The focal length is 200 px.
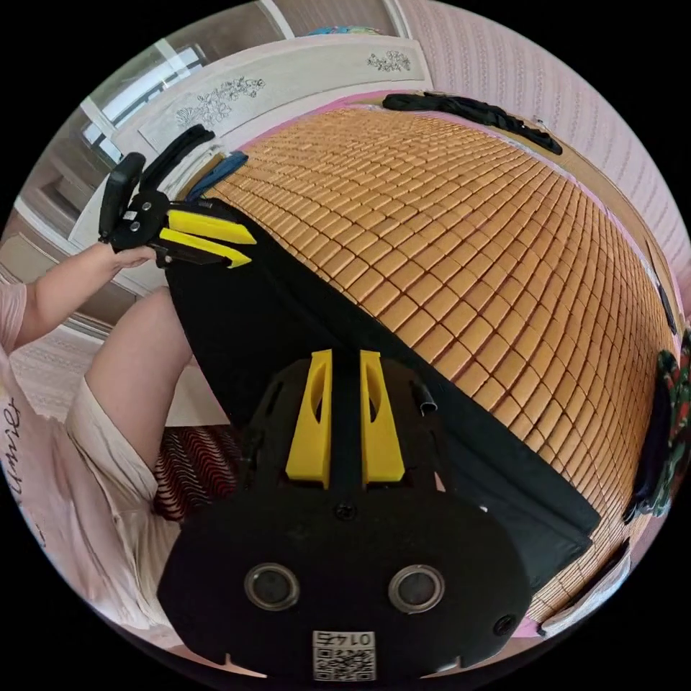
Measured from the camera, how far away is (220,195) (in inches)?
13.64

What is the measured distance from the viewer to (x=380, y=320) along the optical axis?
0.622ft

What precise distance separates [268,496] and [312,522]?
0.047 ft

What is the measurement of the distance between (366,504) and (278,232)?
1.081 ft

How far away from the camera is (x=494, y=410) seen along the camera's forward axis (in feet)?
0.480

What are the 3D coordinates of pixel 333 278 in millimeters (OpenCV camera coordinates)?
(-15, -82, 215)

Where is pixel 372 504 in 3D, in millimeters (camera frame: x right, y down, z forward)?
(7, 41, 45)

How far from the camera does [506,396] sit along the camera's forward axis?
0.479 feet

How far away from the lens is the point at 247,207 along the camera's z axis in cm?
30.3

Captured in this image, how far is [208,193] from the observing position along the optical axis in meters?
0.359

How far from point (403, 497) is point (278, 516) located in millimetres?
34

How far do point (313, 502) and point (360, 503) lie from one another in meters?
0.013

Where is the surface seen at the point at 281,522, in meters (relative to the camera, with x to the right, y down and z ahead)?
(-0.017, 0.044, 0.040)

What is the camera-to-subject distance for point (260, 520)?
39mm

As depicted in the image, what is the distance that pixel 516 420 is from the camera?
13.7cm

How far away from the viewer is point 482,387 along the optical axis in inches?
6.08
